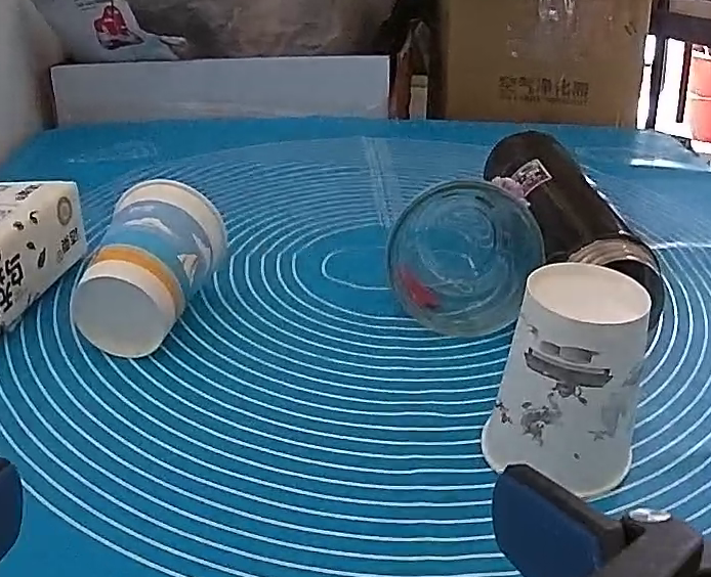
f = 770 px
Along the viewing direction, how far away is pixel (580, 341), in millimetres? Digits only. 275
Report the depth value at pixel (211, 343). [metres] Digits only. 0.396
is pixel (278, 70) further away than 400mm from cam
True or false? True.
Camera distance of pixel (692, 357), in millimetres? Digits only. 394
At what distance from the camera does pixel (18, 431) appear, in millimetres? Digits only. 321
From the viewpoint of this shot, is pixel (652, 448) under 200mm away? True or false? False.
